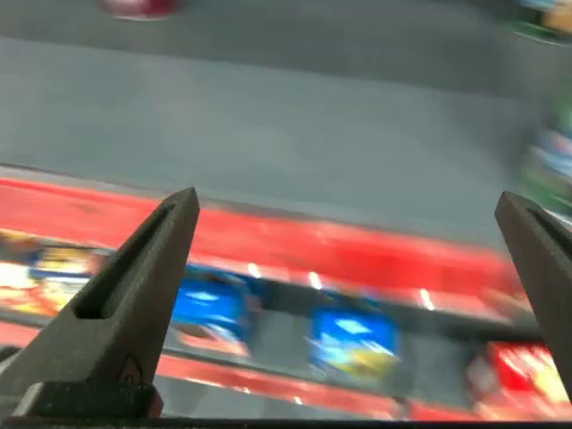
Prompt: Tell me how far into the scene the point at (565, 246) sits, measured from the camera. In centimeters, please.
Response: 9

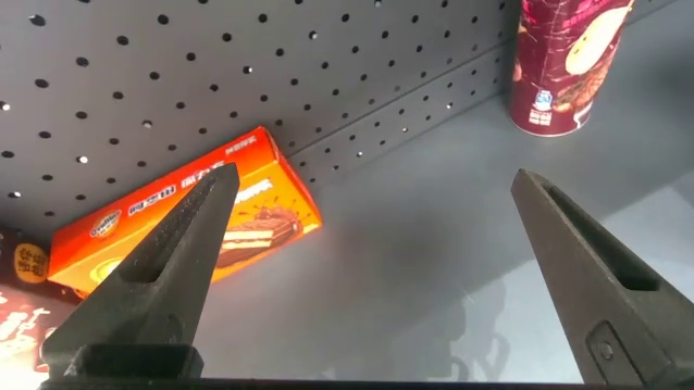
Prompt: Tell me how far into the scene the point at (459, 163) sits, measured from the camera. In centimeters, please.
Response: 33

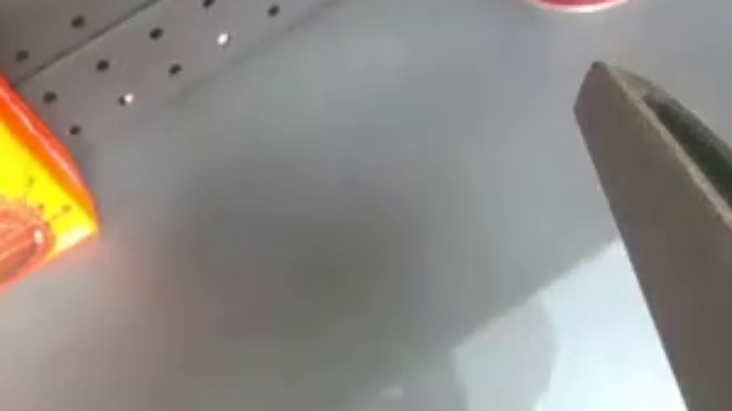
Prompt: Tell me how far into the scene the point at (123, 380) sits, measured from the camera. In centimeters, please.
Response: 29

